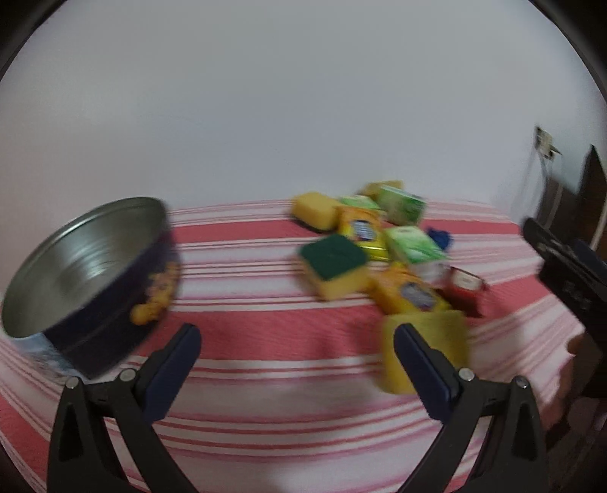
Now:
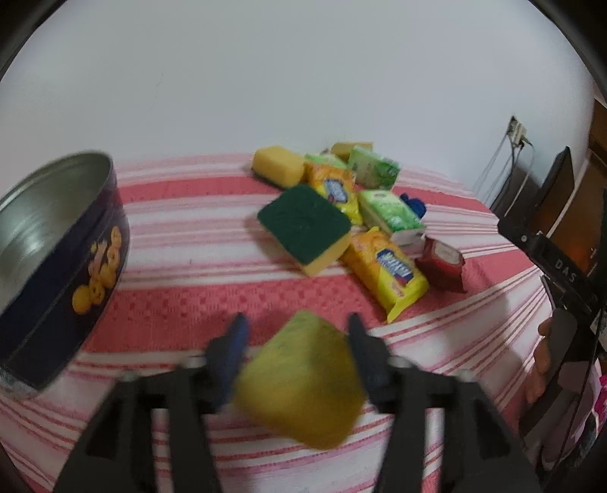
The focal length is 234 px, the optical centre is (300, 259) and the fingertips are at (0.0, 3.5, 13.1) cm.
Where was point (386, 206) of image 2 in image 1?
[408, 240]
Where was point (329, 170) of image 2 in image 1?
[357, 211]
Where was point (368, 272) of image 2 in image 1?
[392, 303]
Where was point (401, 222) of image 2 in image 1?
[420, 254]
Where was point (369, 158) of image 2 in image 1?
[397, 196]
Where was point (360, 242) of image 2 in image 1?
[384, 276]
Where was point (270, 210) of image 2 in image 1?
[304, 249]
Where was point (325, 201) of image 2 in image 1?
[349, 241]
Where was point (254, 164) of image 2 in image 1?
[294, 208]
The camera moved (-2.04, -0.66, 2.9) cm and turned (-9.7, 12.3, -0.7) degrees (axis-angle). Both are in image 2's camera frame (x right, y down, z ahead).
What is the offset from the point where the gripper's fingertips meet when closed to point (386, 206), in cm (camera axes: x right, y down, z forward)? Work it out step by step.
Match in image 1: (408, 240)
Lens distortion: too large to triangulate
Depth by eye ≈ 23.6 cm
Right of the camera ≈ 9.3 cm
Down from the camera ≈ -5.7 cm
Offset = (right, down, depth) - fingertips = (9.3, -5.7, 23.6) - (0.0, 3.5, 13.1) = (9.3, -9.2, 10.5) cm
If I closed now, would that point be between the fingertips? no
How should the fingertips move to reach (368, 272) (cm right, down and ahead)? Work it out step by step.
Match in image 1: (392, 303)
Lens distortion: too large to triangulate
Depth by eye ≈ 18.0 cm
Right of the camera ≈ 5.5 cm
Down from the camera ≈ 1.1 cm
Offset = (right, down, depth) - fingertips = (5.5, 1.1, 18.0) - (0.0, 3.5, 13.1) = (5.5, -2.4, 4.9) cm
If I closed now, would that point be between the fingertips? no
